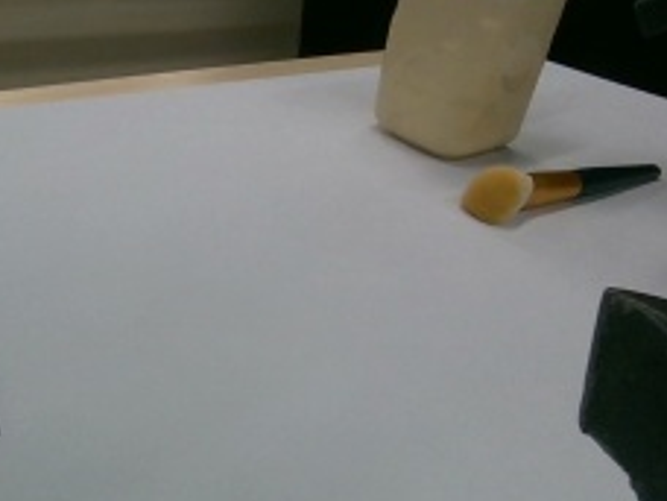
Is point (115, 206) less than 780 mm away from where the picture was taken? Yes
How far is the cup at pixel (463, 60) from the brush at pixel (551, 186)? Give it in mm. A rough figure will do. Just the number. 91
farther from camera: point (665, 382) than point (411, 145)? No
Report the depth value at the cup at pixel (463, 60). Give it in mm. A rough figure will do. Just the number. 403
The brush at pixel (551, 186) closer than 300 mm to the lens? No
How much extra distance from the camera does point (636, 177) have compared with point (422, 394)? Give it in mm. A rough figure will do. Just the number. 206
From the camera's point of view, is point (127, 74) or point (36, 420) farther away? point (127, 74)
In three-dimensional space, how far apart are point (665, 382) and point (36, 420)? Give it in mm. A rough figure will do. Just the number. 176
